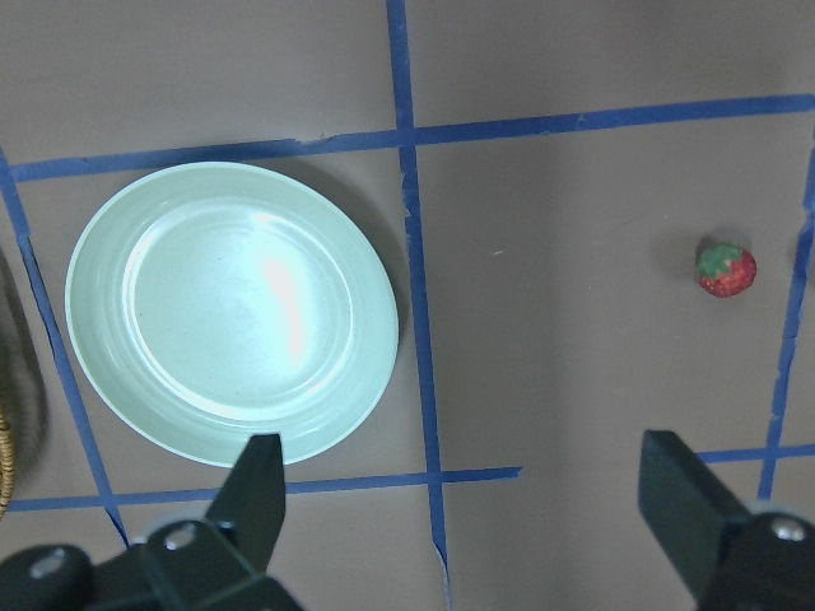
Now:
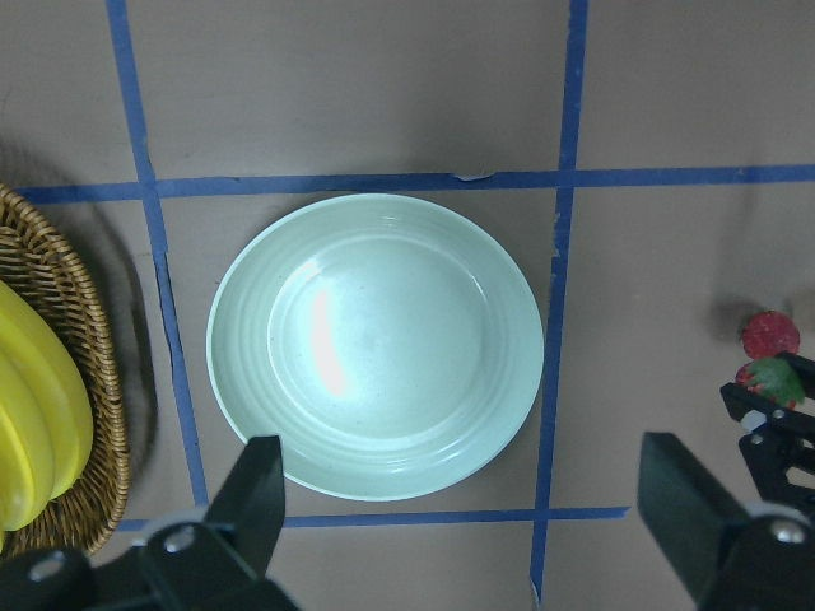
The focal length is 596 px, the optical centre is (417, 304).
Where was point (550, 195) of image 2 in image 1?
[393, 155]
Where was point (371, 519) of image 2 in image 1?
hidden
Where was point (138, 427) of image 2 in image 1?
[30, 408]
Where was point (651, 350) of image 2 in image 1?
[519, 306]
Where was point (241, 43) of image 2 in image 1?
[67, 25]
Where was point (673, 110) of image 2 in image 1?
[502, 60]
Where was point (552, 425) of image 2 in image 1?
[430, 388]
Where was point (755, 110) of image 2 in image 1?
[587, 53]
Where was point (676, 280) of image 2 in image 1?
[533, 234]
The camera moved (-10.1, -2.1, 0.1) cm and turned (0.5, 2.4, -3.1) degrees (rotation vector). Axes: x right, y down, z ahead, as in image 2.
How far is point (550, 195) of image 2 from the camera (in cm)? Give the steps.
In image 1: (393, 155)
Lens distortion: small
Corrected for the turn = (393, 155) rotated by (-0.5, -2.4, 3.1) degrees = (376, 158)
Parallax in x = 376 - 550 = -174 px
Pixels from centre = 376 - 417 = -41 px
Depth = (focal length * move right - pixels from centre * move ahead) / parallax = (596 * (-10.1) - (-41) * 0.1) / (-174) = (-6019.6 - (-4.1)) / (-174) = -6015.5 / (-174) = 34.6 cm
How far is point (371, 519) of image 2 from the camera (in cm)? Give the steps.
In image 1: hidden, so can't triangulate
Depth by eye ≈ 42.1 cm
